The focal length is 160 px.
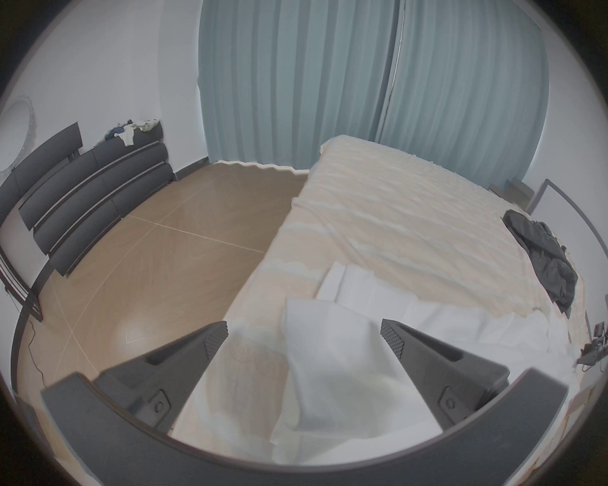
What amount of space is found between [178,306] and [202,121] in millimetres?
1696

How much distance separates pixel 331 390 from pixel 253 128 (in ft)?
5.738

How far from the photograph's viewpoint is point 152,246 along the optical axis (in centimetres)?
68.5

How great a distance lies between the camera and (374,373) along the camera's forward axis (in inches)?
3.95

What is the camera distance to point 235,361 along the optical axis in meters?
0.106

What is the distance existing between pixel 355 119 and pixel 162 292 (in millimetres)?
1628

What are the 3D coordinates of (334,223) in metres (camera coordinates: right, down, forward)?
(0.047, -0.029, 0.241)

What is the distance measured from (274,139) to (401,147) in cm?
110.8

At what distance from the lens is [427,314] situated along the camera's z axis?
13.6 centimetres

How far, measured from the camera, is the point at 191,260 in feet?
2.177

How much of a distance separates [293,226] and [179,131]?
5.442 feet

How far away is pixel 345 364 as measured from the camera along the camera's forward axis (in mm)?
105

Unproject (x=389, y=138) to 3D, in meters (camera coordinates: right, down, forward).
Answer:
(0.686, -0.828, 1.077)

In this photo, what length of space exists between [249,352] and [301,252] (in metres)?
0.122

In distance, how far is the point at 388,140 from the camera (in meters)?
1.089

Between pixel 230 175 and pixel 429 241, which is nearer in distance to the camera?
pixel 429 241

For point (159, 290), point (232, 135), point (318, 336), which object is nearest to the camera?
point (318, 336)

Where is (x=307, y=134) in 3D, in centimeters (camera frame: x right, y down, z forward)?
(4.0, -93.7, 126.8)

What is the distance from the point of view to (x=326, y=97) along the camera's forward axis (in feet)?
3.326

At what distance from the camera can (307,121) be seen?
3.894ft

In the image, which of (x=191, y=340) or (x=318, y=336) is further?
(x=318, y=336)

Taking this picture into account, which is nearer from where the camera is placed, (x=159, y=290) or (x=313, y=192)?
(x=313, y=192)

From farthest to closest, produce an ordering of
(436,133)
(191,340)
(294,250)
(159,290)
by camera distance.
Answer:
(436,133) > (159,290) > (294,250) > (191,340)
